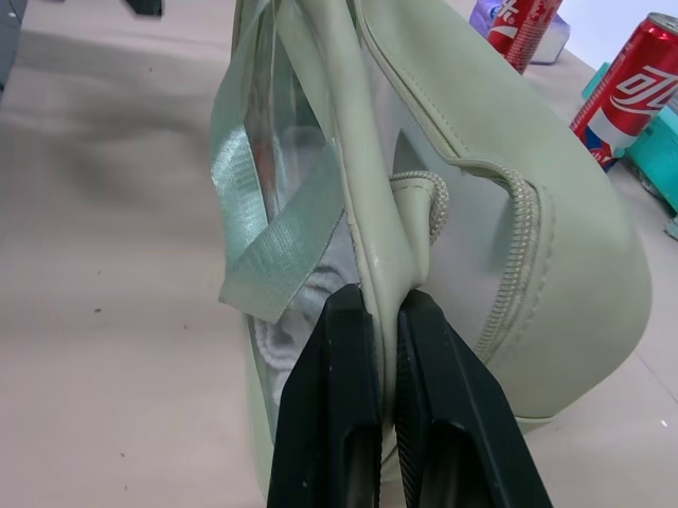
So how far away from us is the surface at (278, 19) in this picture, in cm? 15.1 cm
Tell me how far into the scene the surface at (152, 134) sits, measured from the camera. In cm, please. 31.7 cm
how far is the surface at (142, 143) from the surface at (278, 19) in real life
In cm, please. 20.0 cm
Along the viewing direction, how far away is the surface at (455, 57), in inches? 4.9 in
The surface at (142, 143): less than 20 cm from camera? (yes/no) No
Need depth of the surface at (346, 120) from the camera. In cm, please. 9.8 cm
